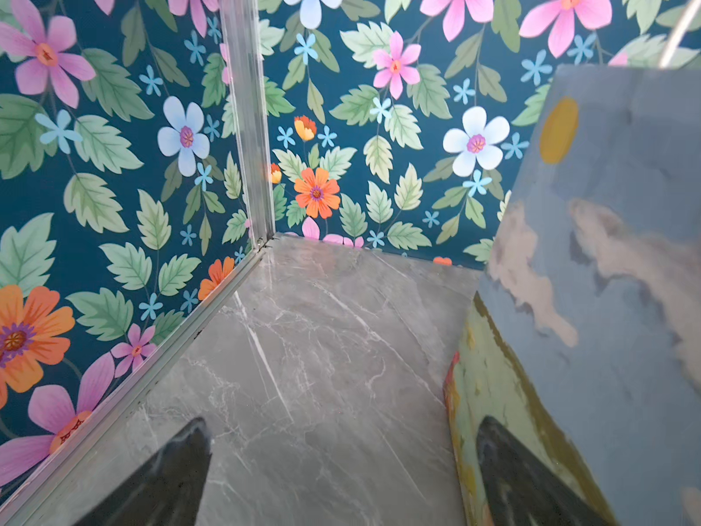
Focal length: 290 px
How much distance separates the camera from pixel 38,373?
10.2 in
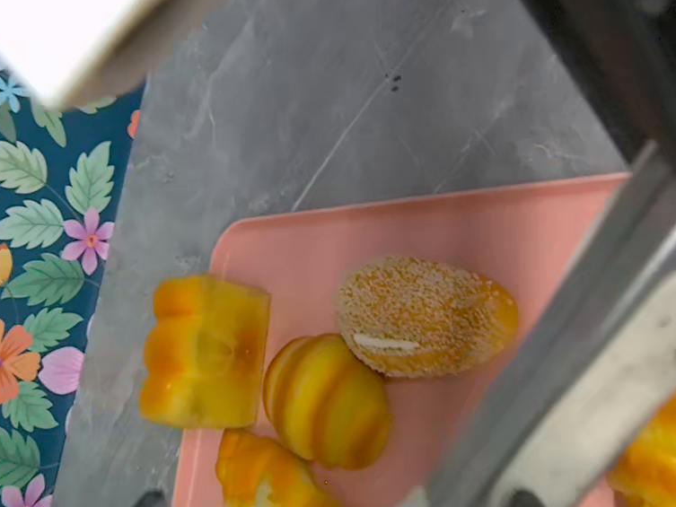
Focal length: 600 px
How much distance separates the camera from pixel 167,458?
19.5 in
